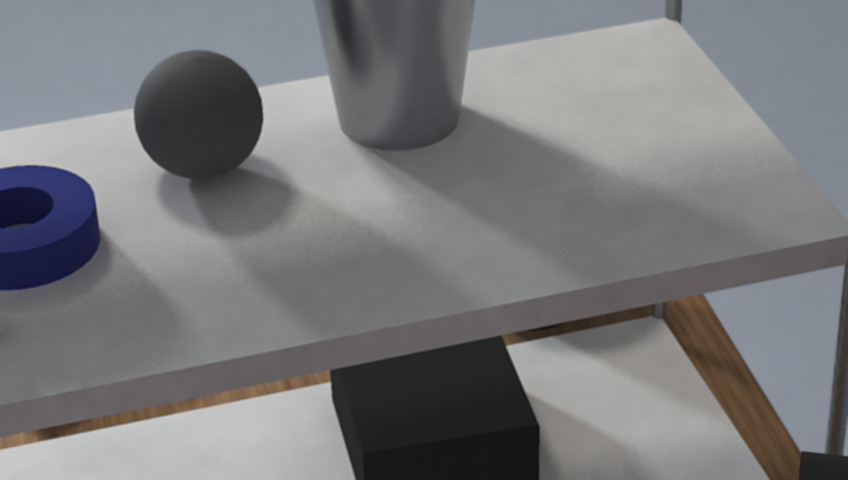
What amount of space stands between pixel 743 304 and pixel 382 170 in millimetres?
1400

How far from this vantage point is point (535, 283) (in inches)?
32.78

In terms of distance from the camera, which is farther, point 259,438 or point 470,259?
point 259,438

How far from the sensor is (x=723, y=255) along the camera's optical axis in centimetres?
84.5

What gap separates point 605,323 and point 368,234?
30.8 centimetres

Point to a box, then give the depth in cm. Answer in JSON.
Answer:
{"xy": [438, 416], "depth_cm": 99.0}

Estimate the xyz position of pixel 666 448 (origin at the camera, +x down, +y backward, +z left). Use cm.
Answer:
(10.5, -102.9, -12.2)

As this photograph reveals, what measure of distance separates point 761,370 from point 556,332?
1061 mm

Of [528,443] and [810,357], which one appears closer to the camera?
[528,443]

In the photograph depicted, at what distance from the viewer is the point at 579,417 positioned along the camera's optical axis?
3.449 feet

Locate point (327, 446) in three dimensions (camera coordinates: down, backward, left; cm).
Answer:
(10.5, -103.8, 4.9)

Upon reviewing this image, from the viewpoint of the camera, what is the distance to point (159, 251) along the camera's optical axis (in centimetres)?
86.0

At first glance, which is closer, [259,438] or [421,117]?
[421,117]

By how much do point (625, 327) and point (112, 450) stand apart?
0.935 ft

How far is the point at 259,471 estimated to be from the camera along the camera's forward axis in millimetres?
1023

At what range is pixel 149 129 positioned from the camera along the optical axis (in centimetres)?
87.7

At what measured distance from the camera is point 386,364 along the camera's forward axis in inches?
40.37

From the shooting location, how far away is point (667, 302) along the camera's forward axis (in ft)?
3.660
